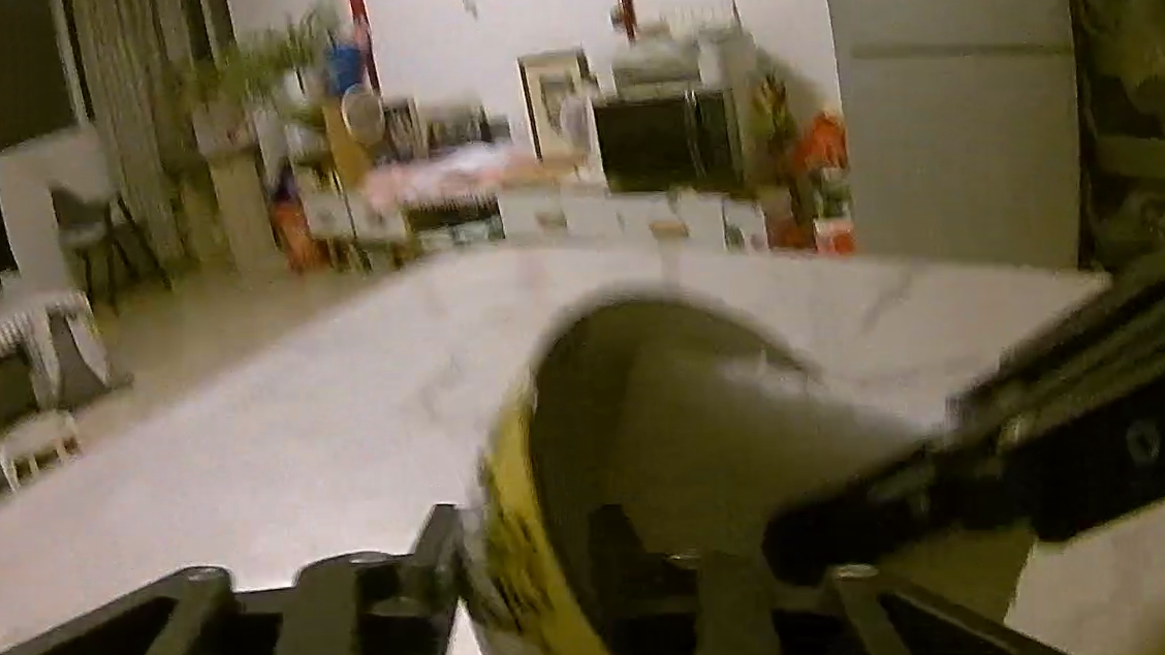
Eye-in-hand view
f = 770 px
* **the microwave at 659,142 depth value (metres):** 2.056
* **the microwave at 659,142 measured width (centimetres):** 26.5
